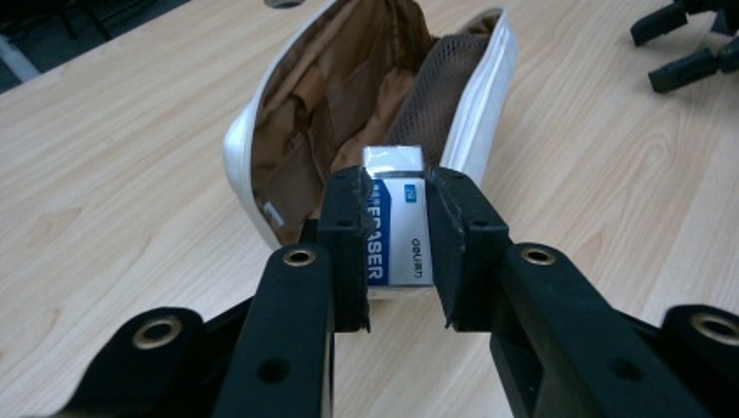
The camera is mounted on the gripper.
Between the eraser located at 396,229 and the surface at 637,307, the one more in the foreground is the eraser located at 396,229.
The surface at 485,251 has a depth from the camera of 8.1 cm.
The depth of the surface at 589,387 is 4.8 cm.
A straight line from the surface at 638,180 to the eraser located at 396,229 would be 25.1 cm long.
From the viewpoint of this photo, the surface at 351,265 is 8.2 cm away.
